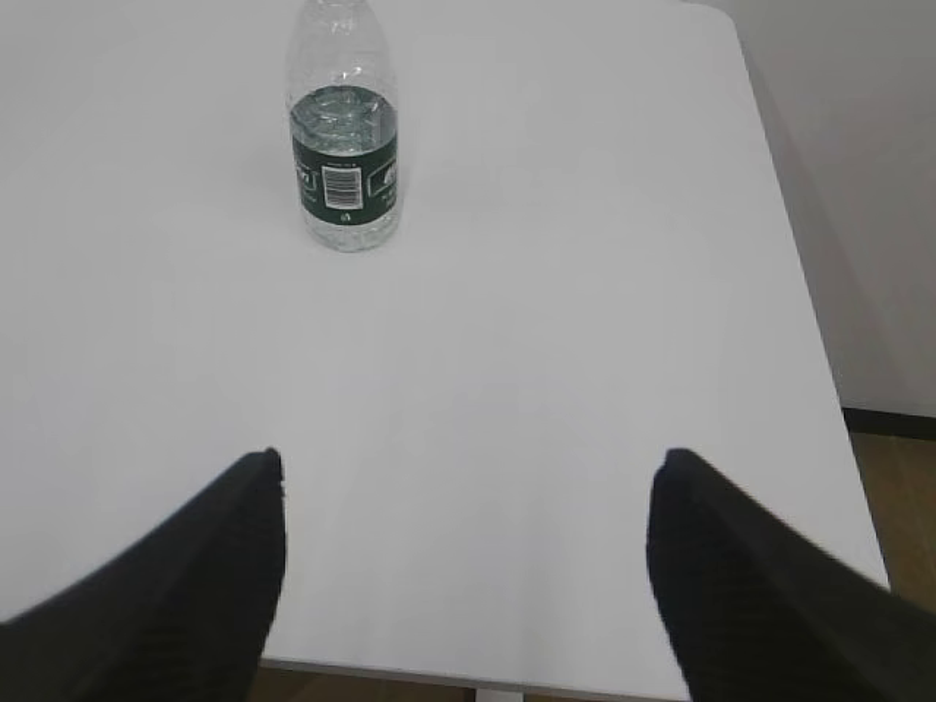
* **bottle position in the image:** 341,132
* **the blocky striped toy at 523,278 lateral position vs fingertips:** Blocky striped toy not visible.
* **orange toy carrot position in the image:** Not in this picture.
